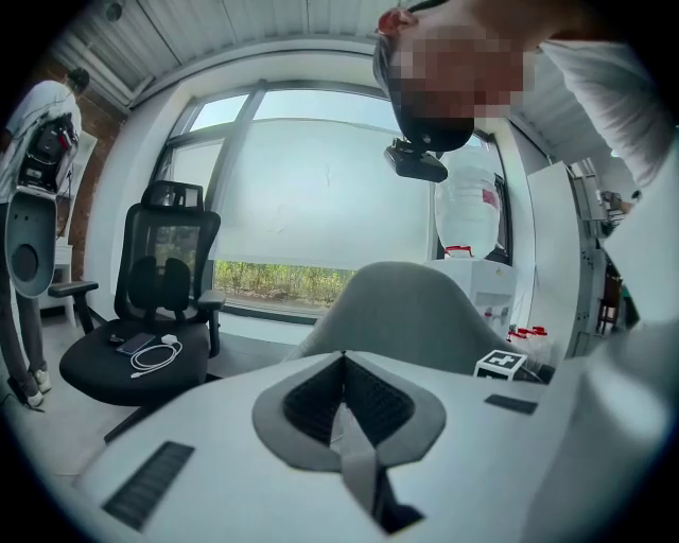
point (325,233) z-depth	1.042 m
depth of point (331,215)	1.041 m
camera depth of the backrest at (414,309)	0.300 m
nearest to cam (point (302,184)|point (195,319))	Point (195,319)
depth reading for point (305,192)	1.028 m
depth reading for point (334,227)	1.044 m
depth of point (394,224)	1.063 m
